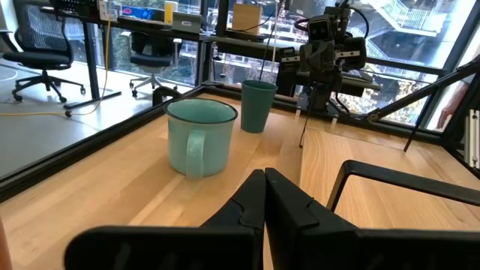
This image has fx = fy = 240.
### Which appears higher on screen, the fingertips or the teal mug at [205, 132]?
In the camera image, the teal mug at [205, 132] appears higher than the fingertips.

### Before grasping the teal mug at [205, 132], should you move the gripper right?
no

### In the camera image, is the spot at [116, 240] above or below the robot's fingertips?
The spot at [116, 240] appears below the robot's fingertips in the camera image.

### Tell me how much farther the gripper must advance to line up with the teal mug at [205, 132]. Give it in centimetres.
The teal mug at [205, 132]: 22.3 centimetres.

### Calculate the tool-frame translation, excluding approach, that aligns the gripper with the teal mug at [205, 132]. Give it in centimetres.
It's 6.1 centimetres to the left and 5.3 centimetres down in the gripper's frame.

